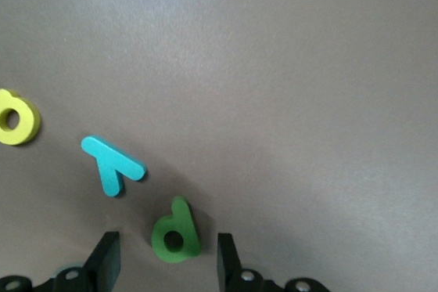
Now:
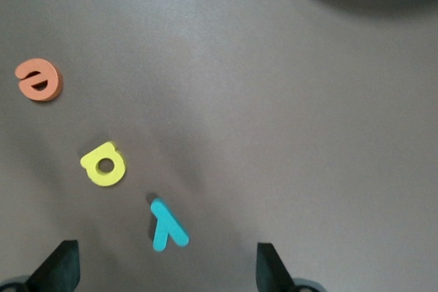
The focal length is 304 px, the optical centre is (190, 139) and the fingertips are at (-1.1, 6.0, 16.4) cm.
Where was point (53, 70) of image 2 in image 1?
out of view
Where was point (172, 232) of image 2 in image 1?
[120, 167]
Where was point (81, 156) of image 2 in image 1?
out of view
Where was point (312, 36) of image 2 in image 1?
out of view
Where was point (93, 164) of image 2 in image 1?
out of view
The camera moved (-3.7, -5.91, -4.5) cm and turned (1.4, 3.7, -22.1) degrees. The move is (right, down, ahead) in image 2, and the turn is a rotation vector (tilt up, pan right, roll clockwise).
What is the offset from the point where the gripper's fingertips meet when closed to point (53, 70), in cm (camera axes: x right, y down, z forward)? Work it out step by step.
In image 1: out of view, so can't triangulate
Depth by eye ≈ 18.4 cm
Right of the camera ≈ -8.4 cm
Down from the camera ≈ -4.3 cm
From the fingertips = (right, down, depth) - fingertips = (-8.4, -4.3, 18.4) - (-1.1, 6.0, 16.4) = (-7.3, -10.3, 2.0) cm
Would closing now pinch that exact spot? no
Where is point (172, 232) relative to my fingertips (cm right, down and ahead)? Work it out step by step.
In image 1: (120, 167)
Lens distortion: small
With the camera's turn undone = (120, 167) rotated by (-1.4, -3.7, 22.1) degrees = (92, 142)
Parallax in y = 142 - 232 = -90 px
Pixels from centre = 142 - 139 = 3 px
Depth = (focal length * move down - pixels from centre * move ahead) / parallax = (304 * (-5.91) - 3 * (-4.5)) / (-90) = (-1796.64 - (-13.5)) / (-90) = -1783.14 / (-90) = 19.8 cm
Right of the camera = (x - centre x) * depth / focal length = (172 - 190) * 19.8 / 304 = -1.2 cm
Down from the camera = (y - centre y) * depth / focal length = (232 - 139) * 19.8 / 304 = 6.1 cm
From the fingertips = (right, down, depth) - fingertips = (-1.2, 6.1, 19.8) - (-1.1, 6.0, 16.4) = (-0.1, 0.1, 3.4) cm
Would closing now pinch that exact spot? no
